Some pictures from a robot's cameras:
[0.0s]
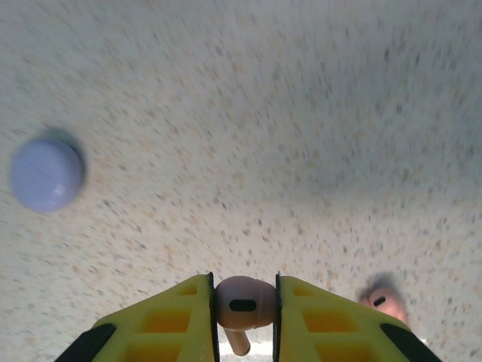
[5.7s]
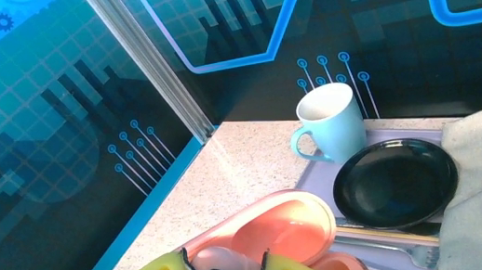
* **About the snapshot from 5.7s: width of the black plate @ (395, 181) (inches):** 6
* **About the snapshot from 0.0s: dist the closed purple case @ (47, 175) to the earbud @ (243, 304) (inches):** 7
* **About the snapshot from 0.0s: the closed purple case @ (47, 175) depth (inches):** 7
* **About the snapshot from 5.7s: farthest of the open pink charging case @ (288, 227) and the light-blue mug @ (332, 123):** light-blue mug
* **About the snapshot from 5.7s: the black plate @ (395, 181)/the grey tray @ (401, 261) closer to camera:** grey tray
